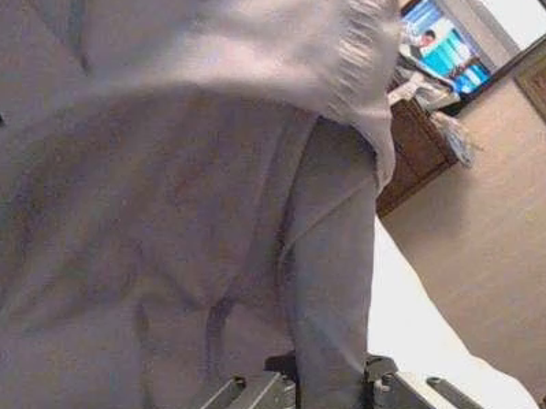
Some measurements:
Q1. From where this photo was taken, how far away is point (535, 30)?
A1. Depth: 3.10 m.

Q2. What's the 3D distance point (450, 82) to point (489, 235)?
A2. That's roughly 1.01 m.

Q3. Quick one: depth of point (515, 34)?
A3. I'd estimate 3.13 m.

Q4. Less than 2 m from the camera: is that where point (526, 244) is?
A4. no

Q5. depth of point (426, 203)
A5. Its depth is about 3.43 m.

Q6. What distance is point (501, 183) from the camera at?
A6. Approximately 3.27 m.

